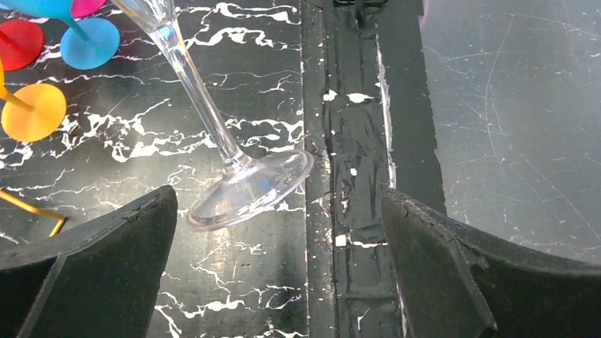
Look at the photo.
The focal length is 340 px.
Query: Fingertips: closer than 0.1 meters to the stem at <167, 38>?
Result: yes
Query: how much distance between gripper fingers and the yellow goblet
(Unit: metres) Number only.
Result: 0.387
